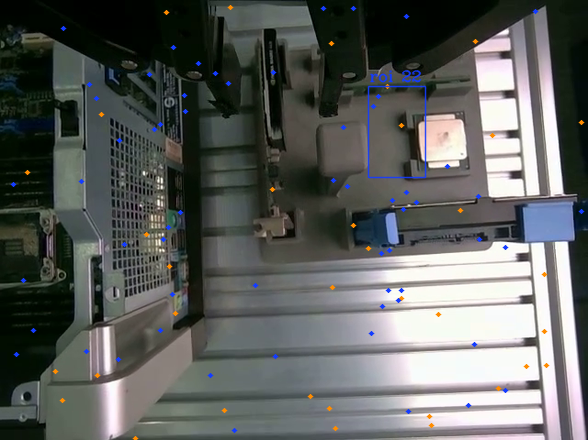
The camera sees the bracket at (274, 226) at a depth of 225 mm.
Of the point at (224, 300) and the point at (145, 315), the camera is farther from the point at (224, 300).
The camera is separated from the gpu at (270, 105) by 275 mm.
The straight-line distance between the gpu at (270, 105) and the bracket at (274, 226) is 104 mm.
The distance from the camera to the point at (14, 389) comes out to 187 mm.
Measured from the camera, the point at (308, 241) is 347 mm away.
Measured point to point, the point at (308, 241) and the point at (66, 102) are 224 mm apart.
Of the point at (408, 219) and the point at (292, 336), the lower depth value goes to the point at (408, 219).
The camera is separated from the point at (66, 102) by 190 mm.
